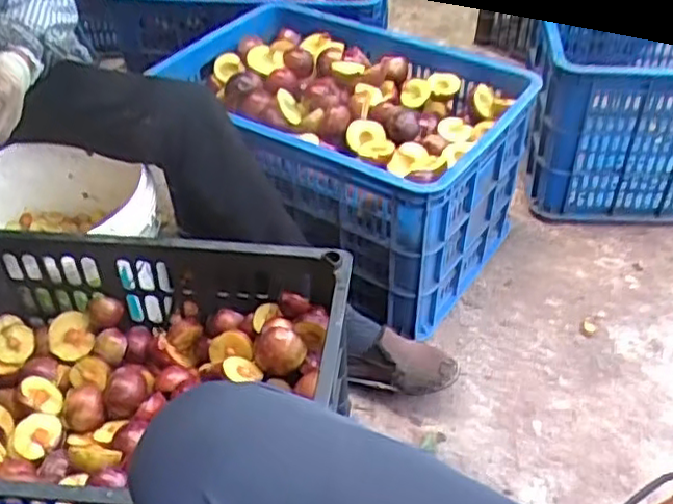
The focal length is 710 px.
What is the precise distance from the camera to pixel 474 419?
980 mm

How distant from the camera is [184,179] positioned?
1.069 m

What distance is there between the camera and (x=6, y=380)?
892mm

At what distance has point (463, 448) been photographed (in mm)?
952

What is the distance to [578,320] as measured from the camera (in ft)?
3.626

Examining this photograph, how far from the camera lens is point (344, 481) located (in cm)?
46.1

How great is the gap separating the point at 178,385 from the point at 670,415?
663mm

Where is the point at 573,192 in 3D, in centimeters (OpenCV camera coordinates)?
(41.2, -10.3, 123.0)

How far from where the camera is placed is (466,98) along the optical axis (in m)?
1.150

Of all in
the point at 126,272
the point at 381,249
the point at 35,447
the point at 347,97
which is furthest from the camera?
the point at 347,97

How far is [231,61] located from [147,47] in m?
0.342

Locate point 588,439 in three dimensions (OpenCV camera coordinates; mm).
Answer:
(340, 253, 954)

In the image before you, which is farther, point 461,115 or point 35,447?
point 461,115

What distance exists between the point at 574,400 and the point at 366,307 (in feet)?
1.075

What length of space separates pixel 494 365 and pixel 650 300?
0.969 feet

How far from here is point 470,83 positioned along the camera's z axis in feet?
3.663

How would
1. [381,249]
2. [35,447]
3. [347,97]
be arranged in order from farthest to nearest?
[347,97] → [381,249] → [35,447]

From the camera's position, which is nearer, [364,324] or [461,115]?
[364,324]

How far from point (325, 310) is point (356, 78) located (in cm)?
43.8

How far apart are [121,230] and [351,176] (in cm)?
34.5

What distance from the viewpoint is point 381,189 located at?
941 mm

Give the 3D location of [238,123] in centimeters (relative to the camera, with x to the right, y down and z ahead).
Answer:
(-14.0, -18.5, 101.9)

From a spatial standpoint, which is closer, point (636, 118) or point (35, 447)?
point (35, 447)
